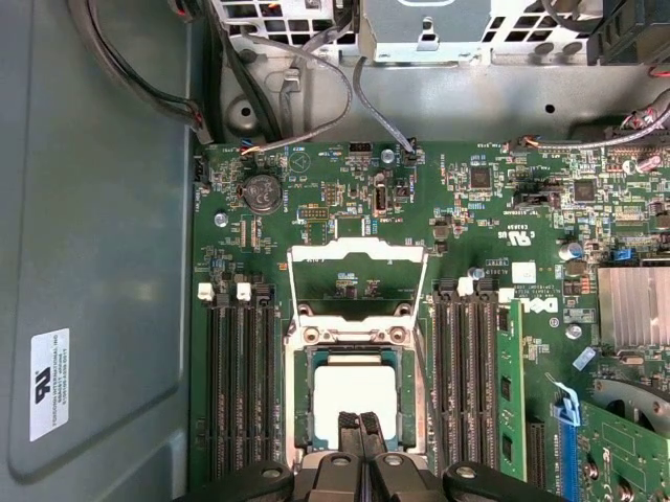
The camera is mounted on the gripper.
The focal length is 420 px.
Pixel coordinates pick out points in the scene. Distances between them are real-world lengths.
Distance of the point at (154, 461) relative to the point at (118, 263)?
Answer:
Straight line: 4.1 inches.
Which of the point at (455, 31) and the point at (447, 105) is at the greater distance from the camera?
Answer:
The point at (447, 105), I'd say.
Which one is closer up, the point at (601, 432) or the point at (473, 115)?
Answer:
That would be the point at (601, 432).
Which is further into the scene, the point at (154, 461) or the point at (118, 263)?
Answer:
The more distant is the point at (154, 461).
Determine the distance from the point at (447, 105) to the point at (21, 292).
Answer:
It's about 9.1 inches.
need distance the point at (473, 115) to the point at (601, 432)
Answer:
That's roughly 7.2 inches.
The point at (21, 292): less than 2.4 inches from camera?
Answer:
No
